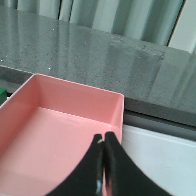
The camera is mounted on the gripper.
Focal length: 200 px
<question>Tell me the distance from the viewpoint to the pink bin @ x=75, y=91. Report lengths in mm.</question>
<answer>About 526 mm.</answer>
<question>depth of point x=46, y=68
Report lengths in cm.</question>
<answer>About 58.2 cm.</answer>
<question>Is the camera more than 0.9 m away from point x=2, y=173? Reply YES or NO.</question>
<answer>NO.</answer>
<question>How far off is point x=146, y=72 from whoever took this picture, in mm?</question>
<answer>About 703 mm.</answer>
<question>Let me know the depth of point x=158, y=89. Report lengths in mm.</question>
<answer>About 608 mm.</answer>
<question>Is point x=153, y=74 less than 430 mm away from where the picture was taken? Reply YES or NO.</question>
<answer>NO.</answer>
